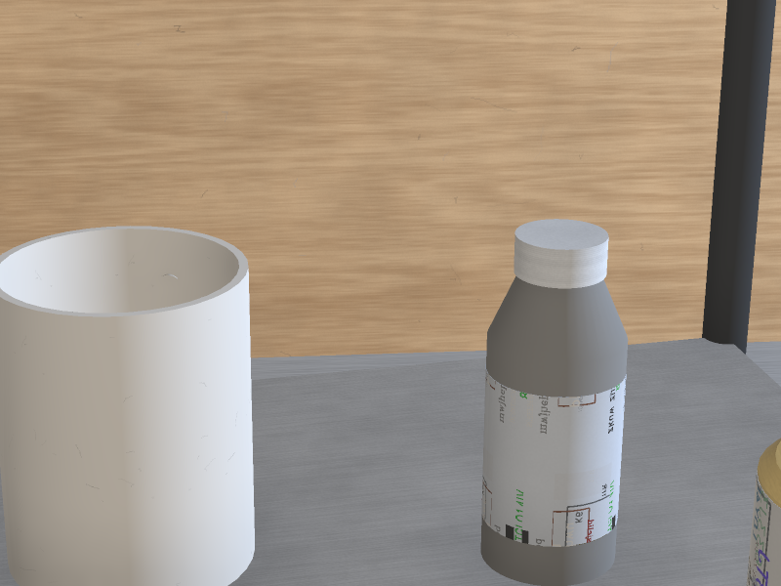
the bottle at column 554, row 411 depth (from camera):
57.2 centimetres
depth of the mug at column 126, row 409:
55.1 centimetres
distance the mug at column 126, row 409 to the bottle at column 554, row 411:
13.5 centimetres
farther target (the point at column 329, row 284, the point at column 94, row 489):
the point at column 329, row 284
